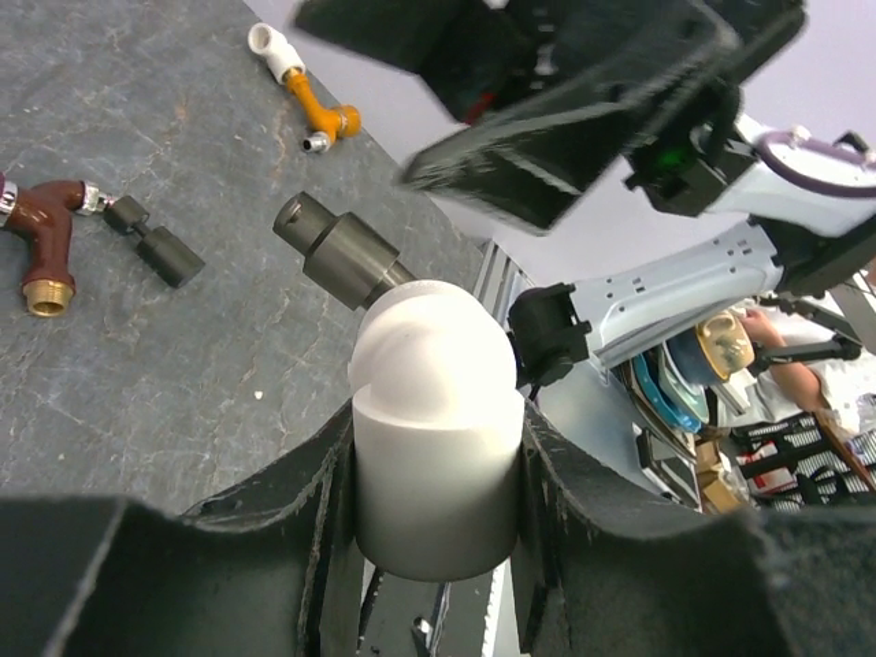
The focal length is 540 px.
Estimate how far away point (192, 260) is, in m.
0.399
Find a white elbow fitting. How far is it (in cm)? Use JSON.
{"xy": [268, 44], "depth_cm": 61.9}
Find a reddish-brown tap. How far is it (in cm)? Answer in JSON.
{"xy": [34, 212], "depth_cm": 33.1}
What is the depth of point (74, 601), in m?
0.030
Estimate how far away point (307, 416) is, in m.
0.435
